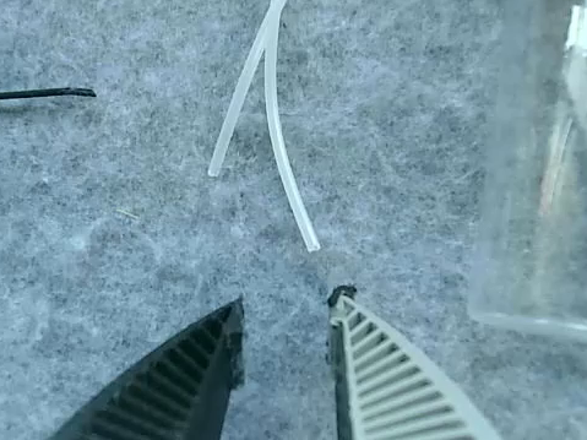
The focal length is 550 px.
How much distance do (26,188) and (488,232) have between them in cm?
12.0

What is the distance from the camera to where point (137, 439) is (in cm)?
8.8

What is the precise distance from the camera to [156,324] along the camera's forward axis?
0.460ft

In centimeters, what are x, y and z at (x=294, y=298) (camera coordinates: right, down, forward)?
(0.0, 1.9, 13.7)

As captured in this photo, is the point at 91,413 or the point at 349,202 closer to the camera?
the point at 91,413

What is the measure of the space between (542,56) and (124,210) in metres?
0.110

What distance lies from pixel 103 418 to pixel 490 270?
0.091 metres

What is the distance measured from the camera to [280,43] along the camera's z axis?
0.145 m

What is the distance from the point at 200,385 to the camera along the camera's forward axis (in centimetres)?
10.3

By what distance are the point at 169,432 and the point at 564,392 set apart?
0.090 meters

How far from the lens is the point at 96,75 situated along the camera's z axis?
0.490ft

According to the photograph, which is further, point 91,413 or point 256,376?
point 256,376

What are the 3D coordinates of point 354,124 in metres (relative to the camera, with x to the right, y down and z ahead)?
(0.015, -0.024, 0.140)

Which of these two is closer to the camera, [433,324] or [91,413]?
[91,413]

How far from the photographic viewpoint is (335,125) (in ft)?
0.462

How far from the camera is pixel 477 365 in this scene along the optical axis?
0.131 metres

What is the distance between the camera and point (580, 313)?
0.130 m

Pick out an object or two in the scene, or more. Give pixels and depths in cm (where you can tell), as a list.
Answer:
- worktop (49, 245): 14.6 cm
- clear bottle (565, 147)
